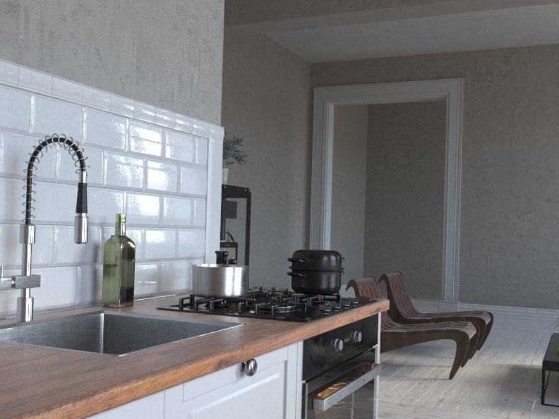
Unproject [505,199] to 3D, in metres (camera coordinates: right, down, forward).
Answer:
(2.62, -0.12, 7.08)

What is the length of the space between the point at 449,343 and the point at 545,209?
2.02 metres

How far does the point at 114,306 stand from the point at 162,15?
3.54 feet

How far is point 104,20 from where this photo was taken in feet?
6.76

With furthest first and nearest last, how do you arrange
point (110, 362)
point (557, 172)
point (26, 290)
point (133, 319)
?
point (557, 172) > point (133, 319) > point (26, 290) > point (110, 362)

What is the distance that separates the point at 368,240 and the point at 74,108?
8653mm

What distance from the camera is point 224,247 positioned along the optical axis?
17.3ft

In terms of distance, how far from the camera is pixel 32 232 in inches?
64.1

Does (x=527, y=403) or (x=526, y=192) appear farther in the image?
(x=526, y=192)

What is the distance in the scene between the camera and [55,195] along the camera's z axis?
183 centimetres

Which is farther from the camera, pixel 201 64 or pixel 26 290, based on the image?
pixel 201 64

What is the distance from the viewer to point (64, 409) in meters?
0.89

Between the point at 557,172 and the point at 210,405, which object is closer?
the point at 210,405

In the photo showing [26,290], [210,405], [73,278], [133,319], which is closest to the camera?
[210,405]

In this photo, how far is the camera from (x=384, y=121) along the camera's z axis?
10.2 metres

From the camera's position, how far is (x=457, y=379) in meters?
4.63

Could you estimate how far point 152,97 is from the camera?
7.47ft

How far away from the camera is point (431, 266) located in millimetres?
9766

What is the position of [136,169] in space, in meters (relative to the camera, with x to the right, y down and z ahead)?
(-0.47, -0.13, 2.14)

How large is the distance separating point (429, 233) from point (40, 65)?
8.57m

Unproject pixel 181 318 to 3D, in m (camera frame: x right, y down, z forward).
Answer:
(-0.26, 0.29, 1.71)

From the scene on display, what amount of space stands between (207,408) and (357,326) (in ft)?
2.79

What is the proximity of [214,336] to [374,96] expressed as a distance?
677cm
